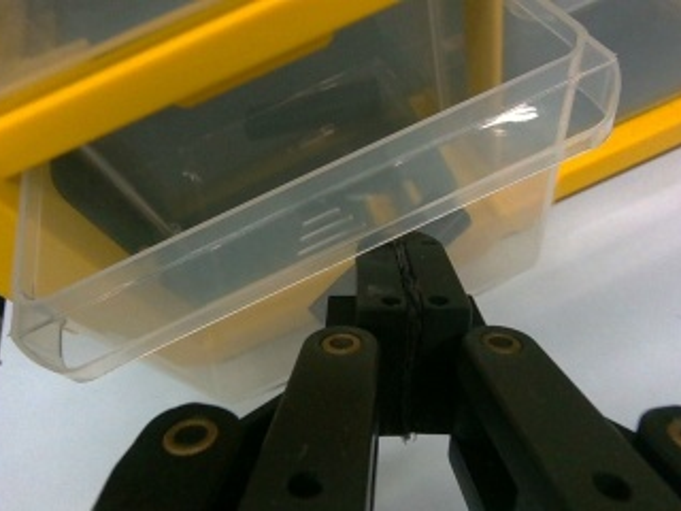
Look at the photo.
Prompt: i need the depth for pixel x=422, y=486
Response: 145 millimeters

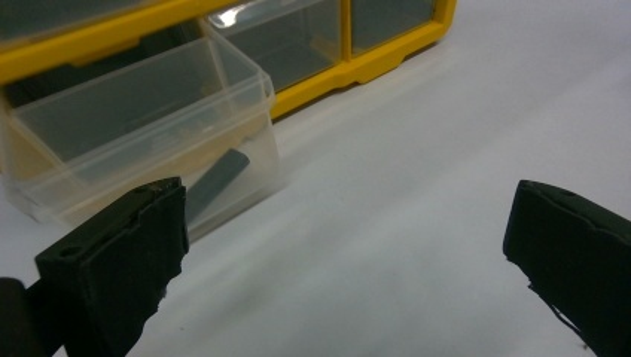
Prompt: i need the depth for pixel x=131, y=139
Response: 139 millimeters

